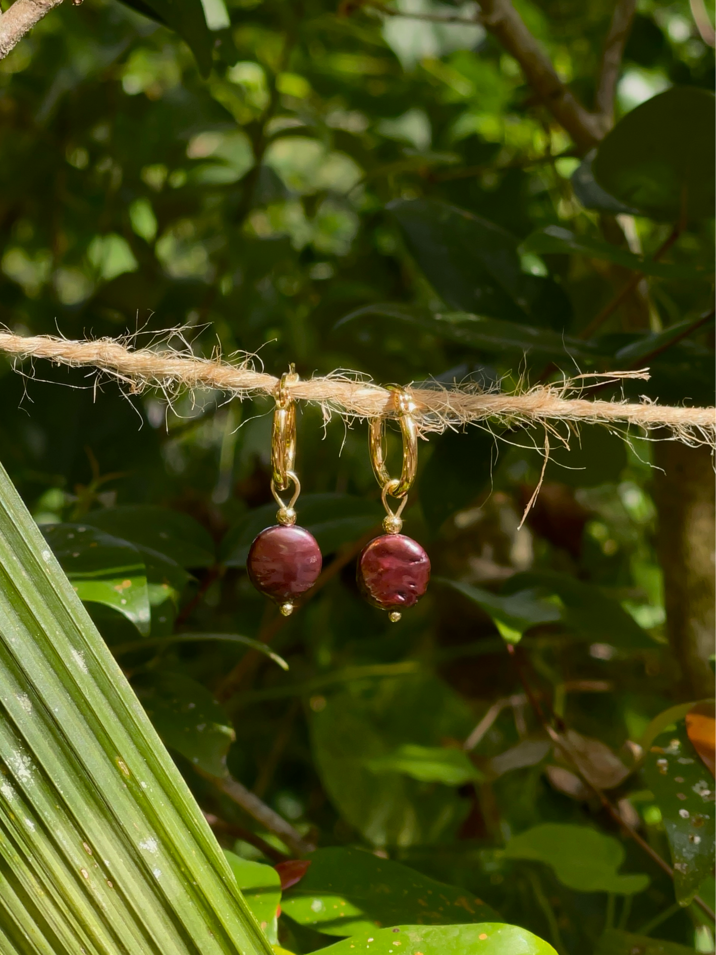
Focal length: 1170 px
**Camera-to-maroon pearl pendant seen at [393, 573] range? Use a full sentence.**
Seen from the camera, the maroon pearl pendant seen at [393, 573] lies at a depth of 221 mm.

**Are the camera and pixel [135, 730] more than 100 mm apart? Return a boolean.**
True

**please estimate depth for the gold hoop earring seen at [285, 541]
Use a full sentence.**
The gold hoop earring seen at [285, 541] appears at a camera distance of 221 mm.

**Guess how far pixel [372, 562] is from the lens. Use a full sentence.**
Pixel [372, 562] is at a depth of 223 mm.

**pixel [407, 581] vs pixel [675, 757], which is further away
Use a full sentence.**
Looking at pixel [407, 581] and pixel [675, 757], the one further back is pixel [675, 757].

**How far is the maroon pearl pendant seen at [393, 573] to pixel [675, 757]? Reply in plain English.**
Straight-line distance, the maroon pearl pendant seen at [393, 573] to pixel [675, 757]: 83 mm.

